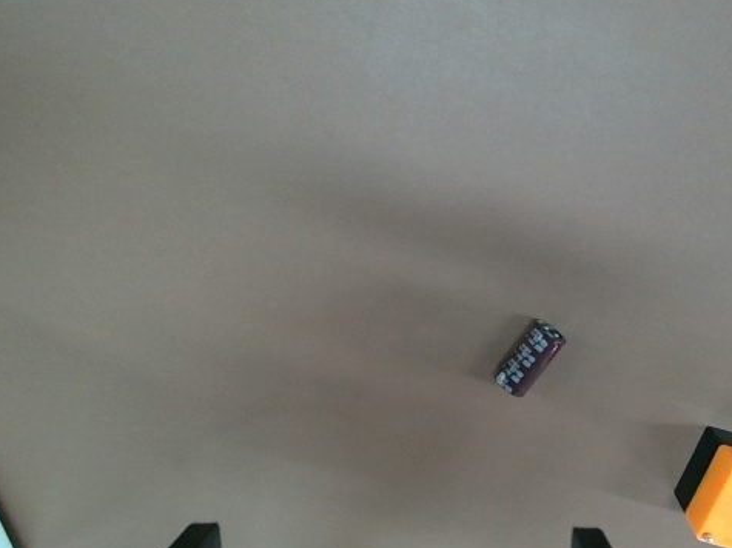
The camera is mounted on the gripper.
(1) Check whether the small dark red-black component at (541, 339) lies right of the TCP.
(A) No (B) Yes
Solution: B
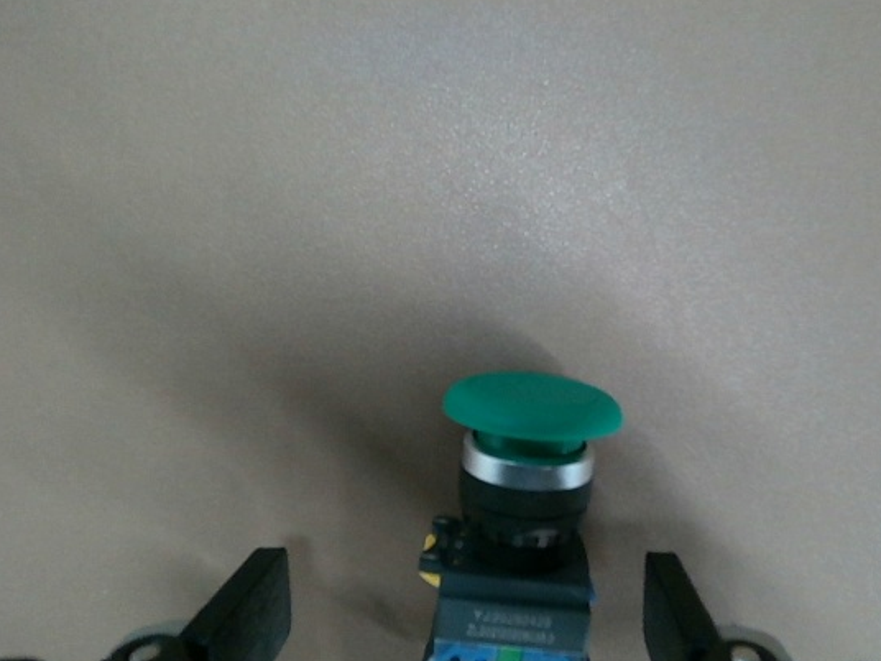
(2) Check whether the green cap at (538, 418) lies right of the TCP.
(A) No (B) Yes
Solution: B
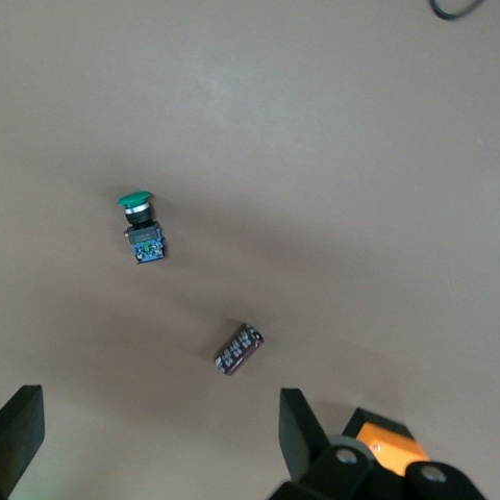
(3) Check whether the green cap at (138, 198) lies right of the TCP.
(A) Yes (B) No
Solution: B
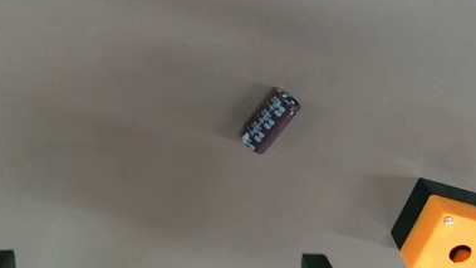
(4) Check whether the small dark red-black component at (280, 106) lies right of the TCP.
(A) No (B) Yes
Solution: B
